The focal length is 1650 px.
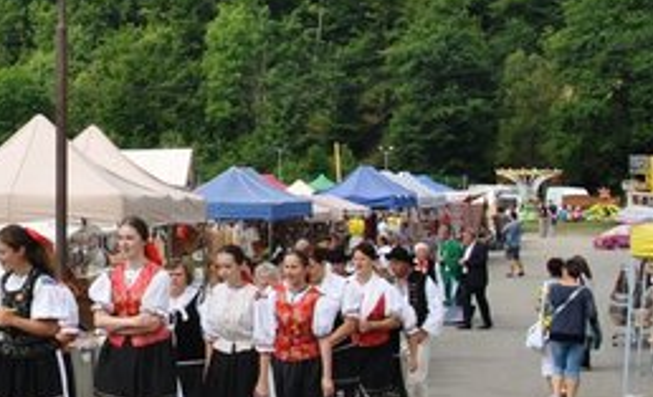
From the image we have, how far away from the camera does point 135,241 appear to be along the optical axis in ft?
35.4

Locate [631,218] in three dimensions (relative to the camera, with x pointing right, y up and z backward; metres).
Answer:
(5.79, -0.37, -32.53)

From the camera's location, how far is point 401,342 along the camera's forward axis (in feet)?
49.4

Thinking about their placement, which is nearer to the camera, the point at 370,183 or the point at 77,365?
the point at 77,365

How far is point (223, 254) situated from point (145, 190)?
1212 centimetres

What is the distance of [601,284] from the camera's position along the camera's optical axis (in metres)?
41.5

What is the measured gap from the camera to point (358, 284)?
553 inches

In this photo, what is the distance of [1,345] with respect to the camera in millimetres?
10563

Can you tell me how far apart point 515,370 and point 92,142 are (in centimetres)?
873

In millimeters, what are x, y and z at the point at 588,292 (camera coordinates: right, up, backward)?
(2791, -998, -18243)

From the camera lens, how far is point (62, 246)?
2004 centimetres

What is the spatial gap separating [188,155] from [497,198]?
117 feet

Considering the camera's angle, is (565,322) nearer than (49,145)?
Yes

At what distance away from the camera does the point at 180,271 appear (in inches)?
505

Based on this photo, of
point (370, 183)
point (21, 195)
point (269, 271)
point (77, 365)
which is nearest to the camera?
point (269, 271)

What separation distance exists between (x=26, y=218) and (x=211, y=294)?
9.78m

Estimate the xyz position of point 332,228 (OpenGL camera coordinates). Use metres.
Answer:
(0.15, -0.79, -43.75)

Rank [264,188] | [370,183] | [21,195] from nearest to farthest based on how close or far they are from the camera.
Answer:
[21,195] < [264,188] < [370,183]

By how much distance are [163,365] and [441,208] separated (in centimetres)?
4424

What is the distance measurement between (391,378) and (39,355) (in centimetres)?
453

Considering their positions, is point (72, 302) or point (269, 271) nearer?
point (72, 302)

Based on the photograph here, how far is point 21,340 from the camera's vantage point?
1048cm

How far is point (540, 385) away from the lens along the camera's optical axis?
2102cm
